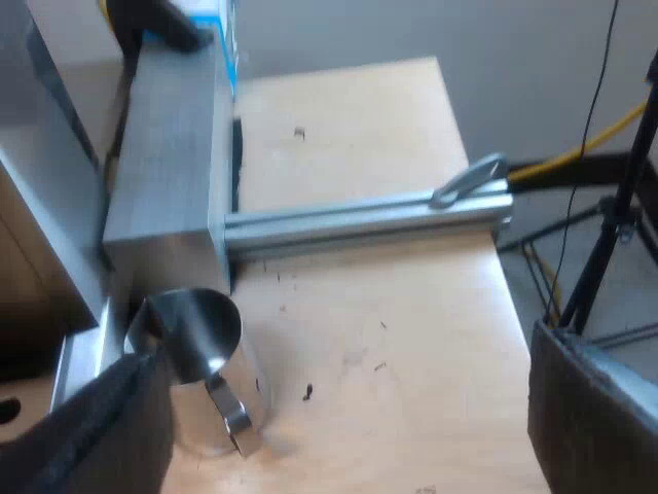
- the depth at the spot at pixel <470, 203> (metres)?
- About 0.516 m
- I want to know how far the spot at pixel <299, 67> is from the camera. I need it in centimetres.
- About 112.2 cm
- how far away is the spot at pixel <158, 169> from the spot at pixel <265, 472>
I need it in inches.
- About 9.5 in
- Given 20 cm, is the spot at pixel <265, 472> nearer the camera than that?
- No
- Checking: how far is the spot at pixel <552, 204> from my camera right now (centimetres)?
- About 150.3 cm
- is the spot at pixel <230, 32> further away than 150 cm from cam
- No
